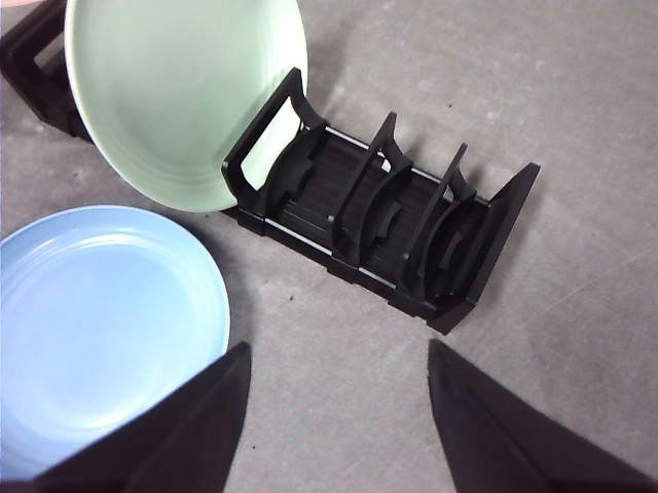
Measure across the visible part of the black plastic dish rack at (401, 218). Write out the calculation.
Actual span ≈ 18.2 cm
Opposite edges: (243, 133), (499, 253)
Span in the image = sqrt((499 - 243)^2 + (253 - 133)^2) = 283 px
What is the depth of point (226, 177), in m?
0.311
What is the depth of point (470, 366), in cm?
10.4
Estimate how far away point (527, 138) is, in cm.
42.7
